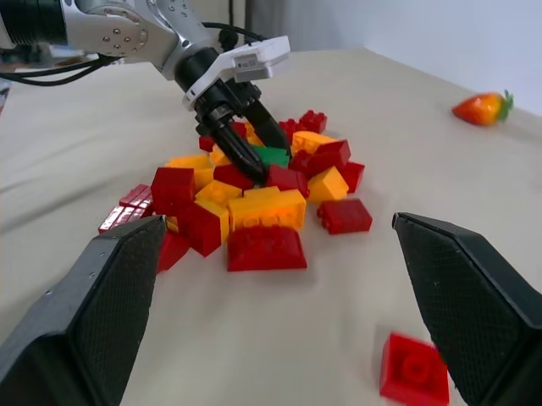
Distance of point (290, 259) from the lens? I need it in millimetres. Use a full sentence. Along the camera's viewing axis, point (290, 259) is 255 mm out.
does point (412, 266) sit further than 57 mm away from the lens Yes
What's the distance from my viewpoint to point (63, 158)? I need it in millimetres. Use a full sentence. From the viewpoint of this photo, point (63, 158) is 370 mm away.
Depth of point (193, 225) from the viewer? I need it in millimetres. Use a full sentence. The distance from the camera to point (193, 225) comes out to 254 mm.
What distance is point (251, 289) from the camera at? I need it in millimetres. Use a full sentence. The depth of point (251, 289) is 246 mm.
